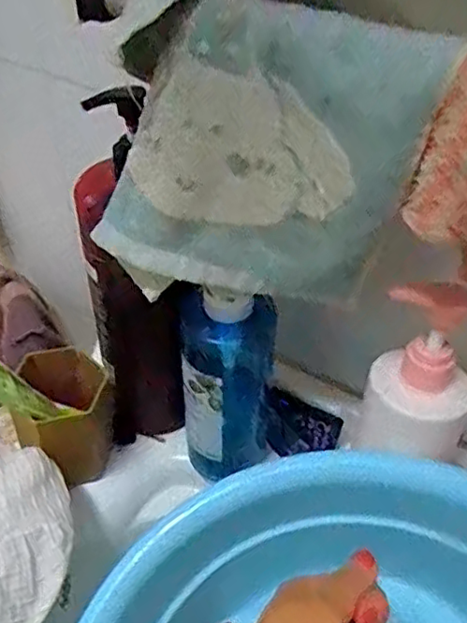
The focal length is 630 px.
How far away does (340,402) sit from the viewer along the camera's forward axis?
54.7cm

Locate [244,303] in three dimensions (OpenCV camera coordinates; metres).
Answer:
(0.008, -0.005, 0.433)

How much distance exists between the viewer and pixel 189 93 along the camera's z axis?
0.339 m

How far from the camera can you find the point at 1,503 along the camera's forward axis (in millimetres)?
425

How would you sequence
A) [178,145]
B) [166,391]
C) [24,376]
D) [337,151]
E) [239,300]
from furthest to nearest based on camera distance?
[166,391], [24,376], [239,300], [178,145], [337,151]

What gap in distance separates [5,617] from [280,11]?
384mm

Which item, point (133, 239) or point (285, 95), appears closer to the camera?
point (285, 95)

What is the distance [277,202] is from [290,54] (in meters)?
0.077

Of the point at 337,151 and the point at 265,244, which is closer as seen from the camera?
the point at 337,151

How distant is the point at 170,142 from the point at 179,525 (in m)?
0.245

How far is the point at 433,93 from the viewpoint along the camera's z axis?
11.22 inches

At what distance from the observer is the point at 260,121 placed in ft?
1.097

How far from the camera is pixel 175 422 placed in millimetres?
583

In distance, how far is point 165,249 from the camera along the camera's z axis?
38.8 cm

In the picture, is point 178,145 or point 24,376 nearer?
point 178,145

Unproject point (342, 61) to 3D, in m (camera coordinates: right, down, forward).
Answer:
(0.051, -0.117, 0.300)

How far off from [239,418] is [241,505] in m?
0.118

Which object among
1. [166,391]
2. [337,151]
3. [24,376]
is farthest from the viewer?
[166,391]

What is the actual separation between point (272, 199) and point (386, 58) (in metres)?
0.095

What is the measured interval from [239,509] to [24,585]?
0.483 feet

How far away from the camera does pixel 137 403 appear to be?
0.563 metres

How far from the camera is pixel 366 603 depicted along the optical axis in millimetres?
322

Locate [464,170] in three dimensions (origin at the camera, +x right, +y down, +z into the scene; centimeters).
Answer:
(10.3, -6.3, 28.9)
